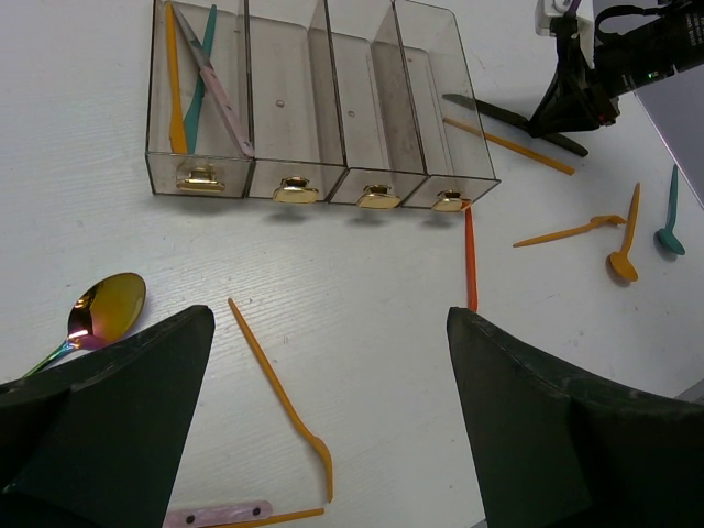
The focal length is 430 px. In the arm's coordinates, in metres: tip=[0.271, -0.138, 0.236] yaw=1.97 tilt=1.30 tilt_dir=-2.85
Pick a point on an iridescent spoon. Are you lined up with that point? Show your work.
Iridescent spoon: pixel (108, 308)
Where the gripper would land if lowered vertically: (243, 391)
Offset right in the image ~ -0.104 m
Offset up in the image ~ 0.052 m
Image right, in the arm's axes = (cos(yaw), sin(yaw)) = (cos(1.97), sin(1.97)) = (-0.389, 0.921)
Image up, in the arm's axes = (-sin(yaw), cos(yaw)) = (-0.921, -0.389)
Move = offset right * image right + offset up * image up = -0.104 * (-0.389, 0.921) + 0.052 * (-0.921, -0.389) = (-0.007, -0.116) m
Goal = tip + move = (0.271, -0.138) + (-0.007, -0.116) = (0.264, -0.254) m
Length of the move = sqrt((-0.007)**2 + (-0.116)**2) = 0.116 m
Lined up (within 0.02 m)? 0.116 >= 0.02, so no
